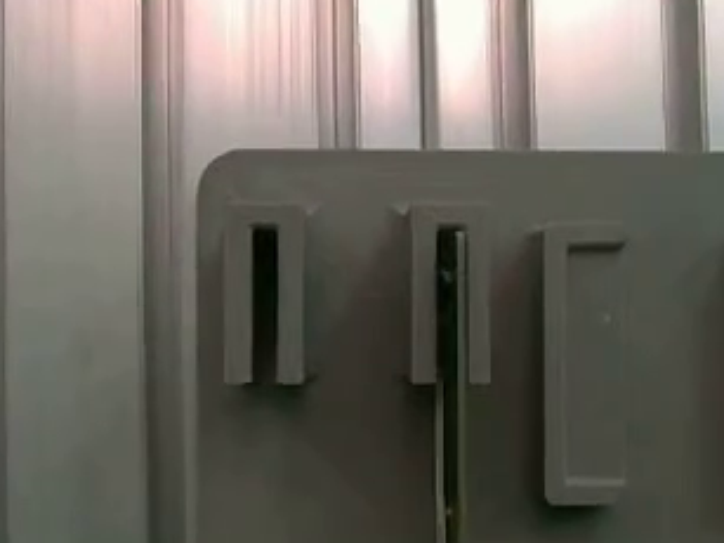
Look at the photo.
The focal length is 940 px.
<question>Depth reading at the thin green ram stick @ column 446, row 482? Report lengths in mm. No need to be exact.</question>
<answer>190 mm</answer>
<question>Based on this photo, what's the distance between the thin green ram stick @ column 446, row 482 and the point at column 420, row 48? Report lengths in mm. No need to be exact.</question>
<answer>97 mm</answer>
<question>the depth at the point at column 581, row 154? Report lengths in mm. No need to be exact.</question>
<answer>206 mm</answer>
